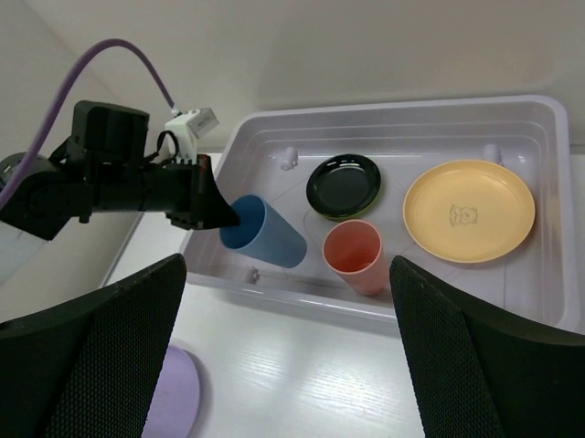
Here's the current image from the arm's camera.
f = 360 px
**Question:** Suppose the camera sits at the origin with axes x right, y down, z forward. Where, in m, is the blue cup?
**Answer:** [-0.048, 0.029, 0.492]

